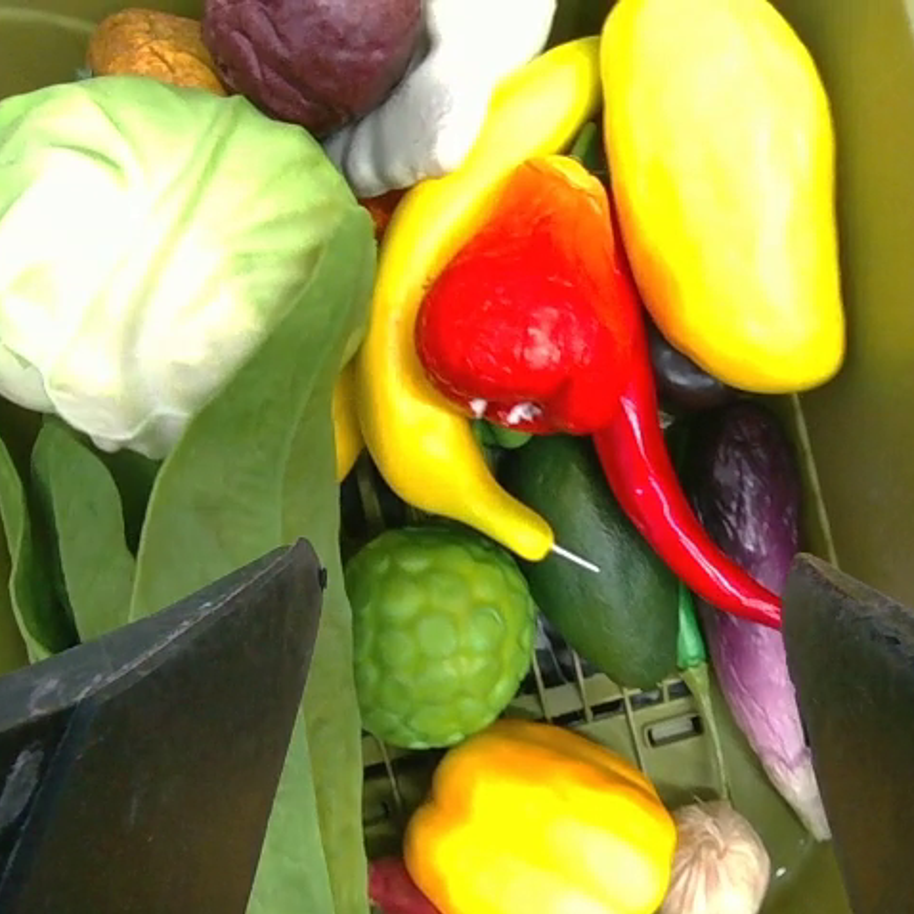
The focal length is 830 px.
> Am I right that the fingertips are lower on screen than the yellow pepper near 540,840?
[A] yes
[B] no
B
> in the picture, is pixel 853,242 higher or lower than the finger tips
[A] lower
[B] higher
B
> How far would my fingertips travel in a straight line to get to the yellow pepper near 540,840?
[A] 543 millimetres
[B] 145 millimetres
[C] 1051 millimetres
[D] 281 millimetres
B
